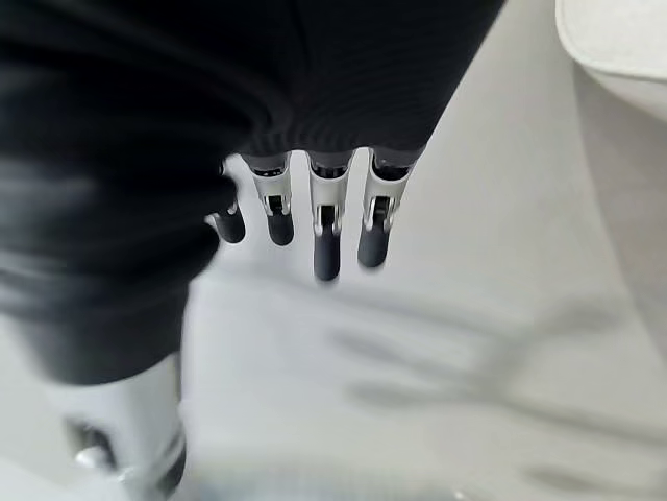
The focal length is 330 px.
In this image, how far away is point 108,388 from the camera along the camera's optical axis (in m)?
0.09

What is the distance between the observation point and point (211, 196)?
0.07 meters

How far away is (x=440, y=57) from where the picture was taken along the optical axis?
6.5 cm

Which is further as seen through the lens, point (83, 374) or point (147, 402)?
point (147, 402)

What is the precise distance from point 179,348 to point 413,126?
0.09 metres

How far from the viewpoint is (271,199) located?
0.15 metres

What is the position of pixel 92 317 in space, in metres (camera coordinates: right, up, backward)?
(-0.047, -0.011, -0.069)

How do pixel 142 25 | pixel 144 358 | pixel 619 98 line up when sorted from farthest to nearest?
1. pixel 619 98
2. pixel 144 358
3. pixel 142 25

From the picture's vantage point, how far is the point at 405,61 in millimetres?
64

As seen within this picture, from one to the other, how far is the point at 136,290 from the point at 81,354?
2.2 cm

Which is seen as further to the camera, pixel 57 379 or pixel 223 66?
pixel 57 379

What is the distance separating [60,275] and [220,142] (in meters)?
0.04

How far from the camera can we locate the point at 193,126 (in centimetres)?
5.4

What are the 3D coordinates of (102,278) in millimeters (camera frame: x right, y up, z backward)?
(-41, -2, -63)

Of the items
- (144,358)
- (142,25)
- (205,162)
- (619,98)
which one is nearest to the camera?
(142,25)

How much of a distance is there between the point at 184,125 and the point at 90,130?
0.042ft

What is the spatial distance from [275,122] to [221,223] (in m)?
0.09

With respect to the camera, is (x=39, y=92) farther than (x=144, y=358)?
No

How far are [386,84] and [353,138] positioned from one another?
0.066 feet

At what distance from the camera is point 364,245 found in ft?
0.69

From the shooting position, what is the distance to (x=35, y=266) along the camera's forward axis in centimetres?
6.1

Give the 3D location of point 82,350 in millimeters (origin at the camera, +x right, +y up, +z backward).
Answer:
(-52, -19, -73)

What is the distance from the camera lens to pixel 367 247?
208 millimetres
